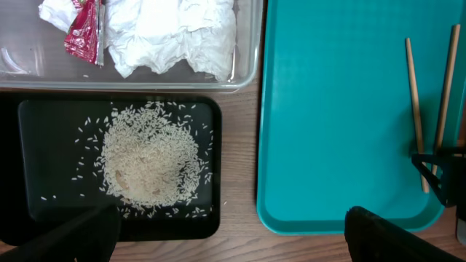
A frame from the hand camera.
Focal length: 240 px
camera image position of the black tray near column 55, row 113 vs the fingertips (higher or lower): higher
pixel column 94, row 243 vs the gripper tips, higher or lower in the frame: lower
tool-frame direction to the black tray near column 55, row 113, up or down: down
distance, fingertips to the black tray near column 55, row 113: 31.6 centimetres
